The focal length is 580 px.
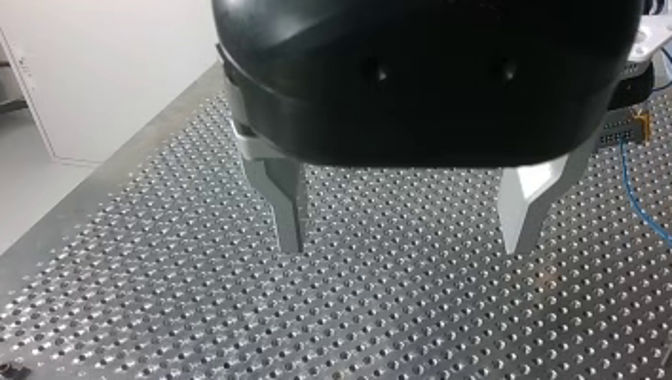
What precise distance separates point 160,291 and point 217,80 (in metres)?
0.444

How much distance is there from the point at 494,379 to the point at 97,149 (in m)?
1.900

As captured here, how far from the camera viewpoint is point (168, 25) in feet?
5.505

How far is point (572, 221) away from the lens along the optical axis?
0.586 m

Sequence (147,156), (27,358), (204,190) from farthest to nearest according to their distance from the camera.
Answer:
1. (147,156)
2. (204,190)
3. (27,358)

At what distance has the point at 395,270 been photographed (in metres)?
0.542

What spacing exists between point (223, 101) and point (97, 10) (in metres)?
1.084

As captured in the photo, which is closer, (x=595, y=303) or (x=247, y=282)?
(x=595, y=303)

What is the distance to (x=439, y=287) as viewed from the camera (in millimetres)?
519

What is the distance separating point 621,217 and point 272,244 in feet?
1.183

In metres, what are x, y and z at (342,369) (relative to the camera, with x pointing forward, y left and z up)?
(0.453, -0.005, -0.143)

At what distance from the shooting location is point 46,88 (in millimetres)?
1953

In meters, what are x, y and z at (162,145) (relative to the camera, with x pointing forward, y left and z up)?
(0.750, 0.221, 0.056)

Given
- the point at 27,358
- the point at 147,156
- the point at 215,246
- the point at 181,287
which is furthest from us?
the point at 147,156

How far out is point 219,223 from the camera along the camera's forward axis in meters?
0.617

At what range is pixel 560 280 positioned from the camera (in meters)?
0.521

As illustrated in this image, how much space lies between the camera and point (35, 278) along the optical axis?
0.562 metres

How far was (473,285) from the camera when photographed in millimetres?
519

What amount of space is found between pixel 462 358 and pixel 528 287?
4.09 inches

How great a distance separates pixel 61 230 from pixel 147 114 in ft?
4.434

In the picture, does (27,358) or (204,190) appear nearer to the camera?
(27,358)

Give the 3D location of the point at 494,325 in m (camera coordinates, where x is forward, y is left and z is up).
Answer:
(0.479, -0.134, -0.115)

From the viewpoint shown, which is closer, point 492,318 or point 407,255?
point 492,318
